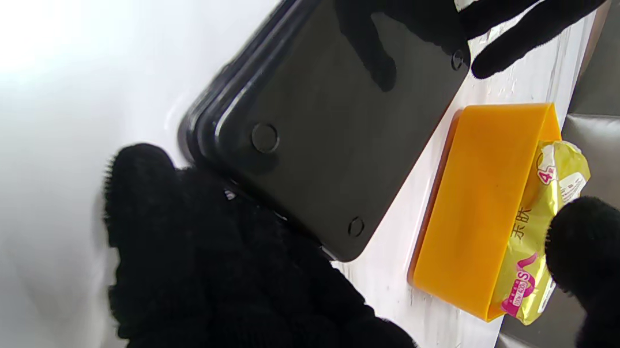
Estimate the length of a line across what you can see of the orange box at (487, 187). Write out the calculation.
Real size ≈ 15.5 cm
Edge pixels: (450, 302), (515, 104)
Size in the image = √((515 - 450)² + (302 - 104)²) = 208 px
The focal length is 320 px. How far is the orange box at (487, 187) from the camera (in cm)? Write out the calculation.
Distance from the camera = focal length · real size / size in the image = 320 · 15.5 / 208 = 23.8 cm
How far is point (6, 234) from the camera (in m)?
0.091
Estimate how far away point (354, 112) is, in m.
0.123
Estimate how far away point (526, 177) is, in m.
0.214
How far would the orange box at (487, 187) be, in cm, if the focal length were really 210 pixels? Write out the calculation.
Distance from the camera = focal length · real size / size in the image = 210 · 15.5 / 208 = 15.6 cm
